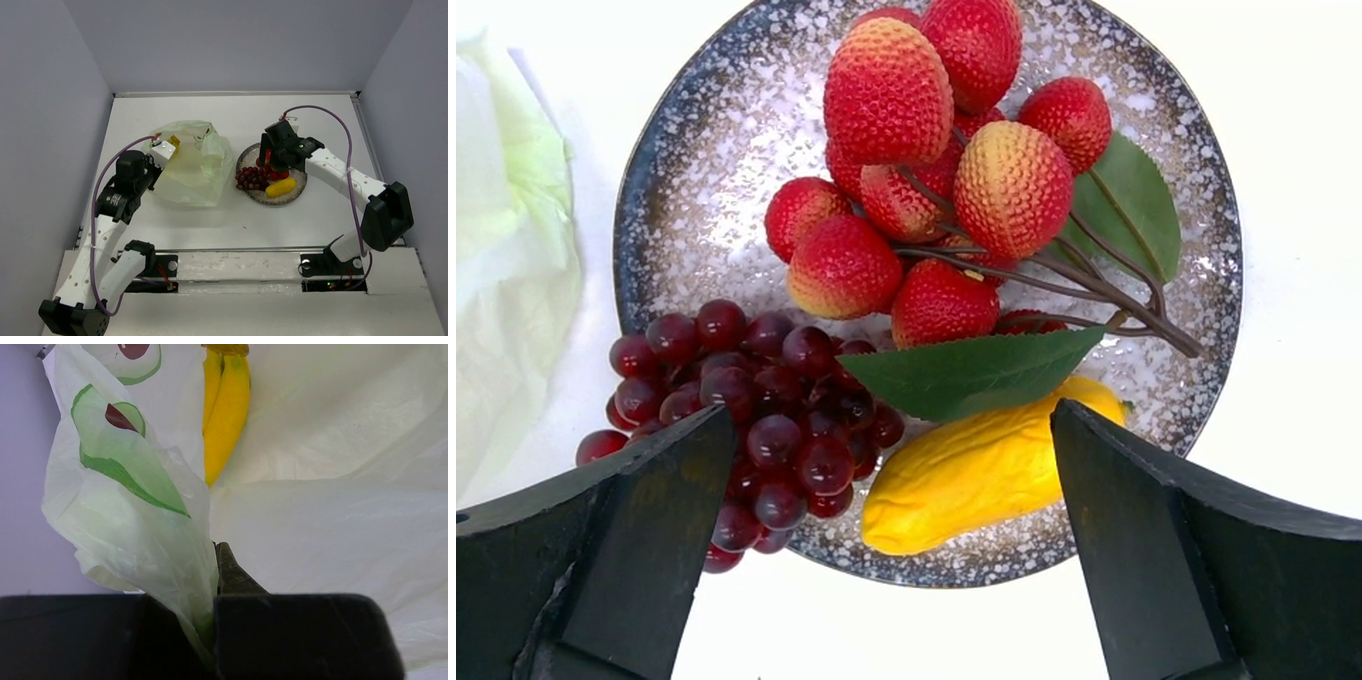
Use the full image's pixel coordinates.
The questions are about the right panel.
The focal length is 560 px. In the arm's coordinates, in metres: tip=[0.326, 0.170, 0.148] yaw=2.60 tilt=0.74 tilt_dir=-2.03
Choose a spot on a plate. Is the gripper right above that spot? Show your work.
Plate: at (697, 168)
Spot straight below the gripper: (904, 389)
Offset right in the image ~ -0.097 m
Offset up in the image ~ 0.084 m
Image right, in the arm's axes = (cos(yaw), sin(yaw)) = (cos(2.60), sin(2.60)) = (-0.857, 0.516)
Image up, in the arm's axes = (-sin(yaw), cos(yaw)) = (-0.516, -0.857)
Move = offset right * image right + offset up * image up = -0.097 * (-0.857, 0.516) + 0.084 * (-0.516, -0.857) = (0.040, -0.122) m
Goal = tip + move = (0.326, 0.170) + (0.040, -0.122) = (0.366, 0.048) m
Length of the move = sqrt(0.040**2 + (-0.122)**2) = 0.128 m
Lined up (within 0.02 m)? 0.128 >= 0.02, so no
